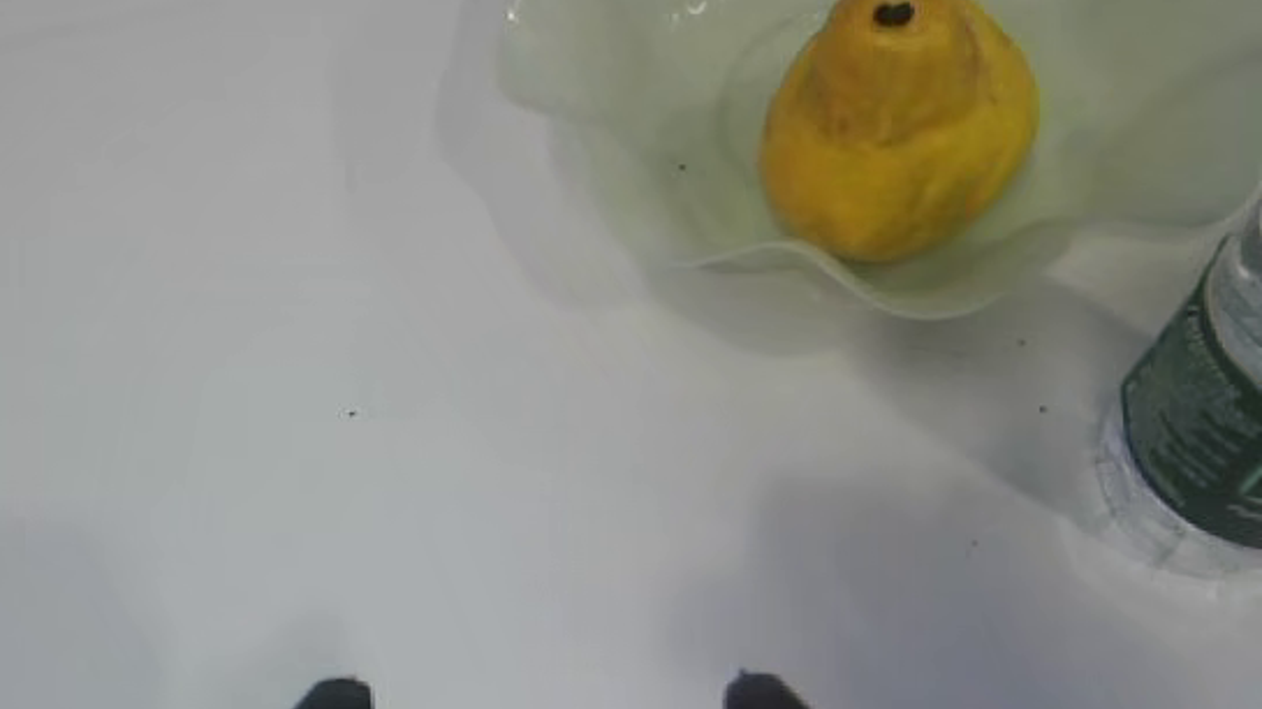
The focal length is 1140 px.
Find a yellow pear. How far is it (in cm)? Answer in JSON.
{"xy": [904, 114], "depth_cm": 28.6}
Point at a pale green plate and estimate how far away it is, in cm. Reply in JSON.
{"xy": [651, 45], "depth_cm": 37.9}
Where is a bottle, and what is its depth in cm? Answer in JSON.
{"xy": [1182, 432], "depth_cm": 25.3}
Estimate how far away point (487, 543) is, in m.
0.322
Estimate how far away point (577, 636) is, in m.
0.306
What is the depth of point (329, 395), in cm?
35.2
